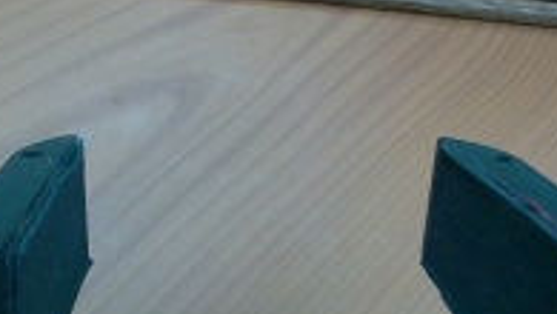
Input: Tell me the distance between the camera and the surface at (44,1). (in inches) Reply in plain English.
Output: From where the picture was taken, the surface at (44,1) is about 7.5 inches away.
Input: Compute the norm of the vector from the surface at (532,301) to the surface at (207,238). (in inches) Reply in plain English.
Output: Measured point to point, the surface at (532,301) and the surface at (207,238) are 3.7 inches apart.
Input: What is the distance between the camera and the surface at (201,295)? (in inches) Reply in plain English.
Output: The camera is separated from the surface at (201,295) by 6.1 inches.
Input: ok so the surface at (532,301) and the surface at (129,266), which one is further away from the camera in this shot
Reply in plain English.
Output: Seen from the camera, of the surface at (532,301) and the surface at (129,266) the further one is the surface at (129,266).
Input: Find the depth of the surface at (207,238). (in inches) Reply in plain English.
Output: The z-distance from the camera to the surface at (207,238) is 6.4 inches.
Input: How far apart, point to point, are the surface at (201,295) and the surface at (218,155)? (in inches) Reply in plain English.
Output: The actual distance between the surface at (201,295) and the surface at (218,155) is close to 1.6 inches.
